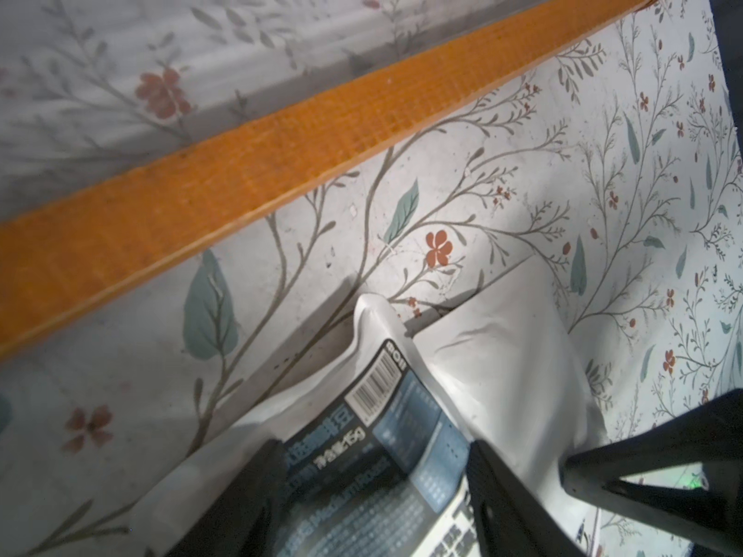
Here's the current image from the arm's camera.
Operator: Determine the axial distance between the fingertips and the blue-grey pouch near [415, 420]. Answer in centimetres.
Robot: 1.4 centimetres
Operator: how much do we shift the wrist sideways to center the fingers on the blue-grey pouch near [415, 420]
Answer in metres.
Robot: Right by 0.015 metres
